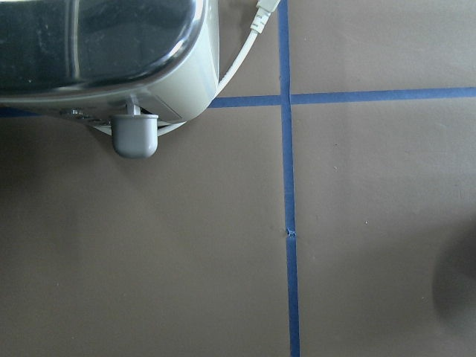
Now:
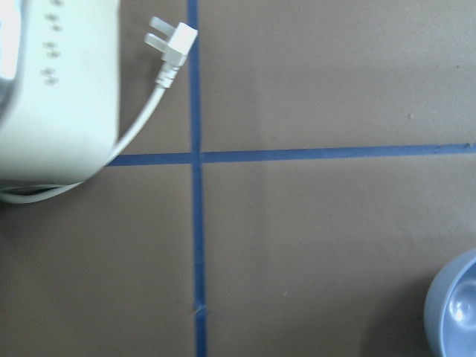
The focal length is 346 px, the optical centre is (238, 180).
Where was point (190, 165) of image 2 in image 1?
[279, 106]
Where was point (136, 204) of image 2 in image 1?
[233, 142]
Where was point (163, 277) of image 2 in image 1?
[258, 207]
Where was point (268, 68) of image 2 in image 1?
[353, 12]
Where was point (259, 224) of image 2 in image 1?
[343, 160]
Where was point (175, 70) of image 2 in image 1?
[268, 15]
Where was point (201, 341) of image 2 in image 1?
[291, 262]
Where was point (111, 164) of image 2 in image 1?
[210, 106]
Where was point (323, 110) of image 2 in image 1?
[405, 52]
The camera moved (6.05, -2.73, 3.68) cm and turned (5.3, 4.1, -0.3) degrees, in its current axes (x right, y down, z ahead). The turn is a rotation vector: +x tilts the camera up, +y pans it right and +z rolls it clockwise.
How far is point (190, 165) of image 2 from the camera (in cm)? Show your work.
Match in image 1: (279, 106)
Lens distortion: small
Corrected for the turn = (279, 106) rotated by (-5.3, -4.1, 0.3) degrees = (254, 139)
Shift in x = 254 - 190 = 64 px
Pixels from centre = 254 - 238 = 16 px
Depth = (focal length * move right - pixels from centre * move ahead) / shift = (346 * 6.05 - 16 * 3.68) / 64 = (2093.3 - 58.88) / 64 = 2034.42 / 64 = 31.8 cm
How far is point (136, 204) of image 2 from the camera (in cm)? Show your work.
Match in image 1: (233, 142)
Lens distortion: small
Corrected for the turn = (233, 142) rotated by (-5.3, -4.1, 0.3) degrees = (208, 174)
Shift in x = 208 - 136 = 72 px
Pixels from centre = 208 - 238 = -30 px
Depth = (focal length * move right - pixels from centre * move ahead) / shift = (346 * 6.05 - (-30) * 3.68) / 72 = (2093.3 - (-110.4)) / 72 = 2203.7 / 72 = 30.6 cm
